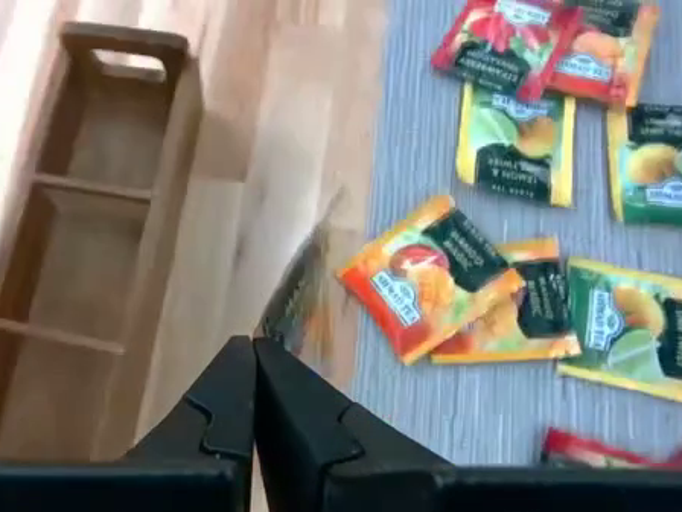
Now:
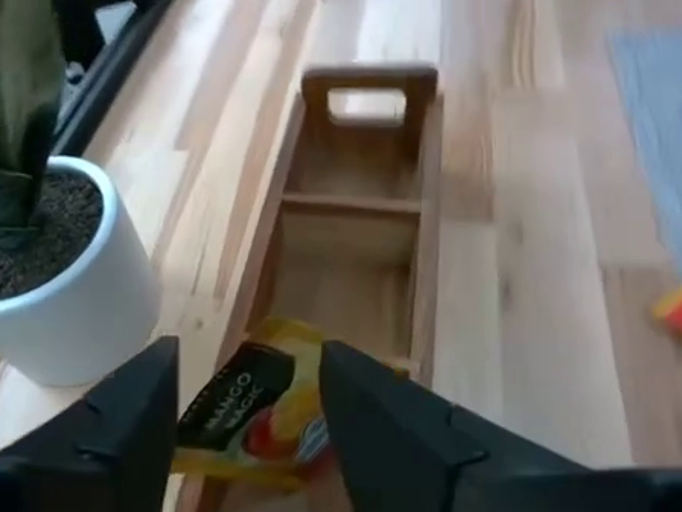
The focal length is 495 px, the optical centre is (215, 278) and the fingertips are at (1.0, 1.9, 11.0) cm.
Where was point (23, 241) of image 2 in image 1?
out of view
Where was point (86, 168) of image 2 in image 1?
out of view
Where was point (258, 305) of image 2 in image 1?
[14, 278]
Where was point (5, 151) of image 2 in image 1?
out of view
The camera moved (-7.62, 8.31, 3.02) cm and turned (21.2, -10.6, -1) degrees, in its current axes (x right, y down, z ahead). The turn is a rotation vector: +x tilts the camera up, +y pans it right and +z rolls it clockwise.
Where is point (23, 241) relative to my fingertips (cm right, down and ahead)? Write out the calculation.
Same point in image 1: out of view, so can't triangulate
Depth by eye ≈ 22.0 cm
Right of the camera = (x - centre x) * depth / focal length = (23 - 215) * 22.0 / 495 = -8.5 cm
Down from the camera = (y - centre y) * depth / focal length = (241 - 278) * 22.0 / 495 = -1.6 cm
From the fingertips = (right, down, depth) - fingertips = (-8.5, -1.6, 22.0) - (1.0, 1.9, 11.0) = (-9.5, -3.5, 11.0) cm
Is that point where the fingertips would close? no
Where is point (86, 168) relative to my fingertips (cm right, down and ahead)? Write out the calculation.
Same point in image 1: out of view, so can't triangulate
Depth by eye ≈ 24.2 cm
Right of the camera = (x - centre x) * depth / focal length = (86 - 215) * 24.2 / 495 = -6.3 cm
Down from the camera = (y - centre y) * depth / focal length = (168 - 278) * 24.2 / 495 = -5.4 cm
From the fingertips = (right, down, depth) - fingertips = (-6.3, -5.4, 24.2) - (1.0, 1.9, 11.0) = (-7.3, -7.3, 13.2) cm
Is that point where the fingertips would close? no
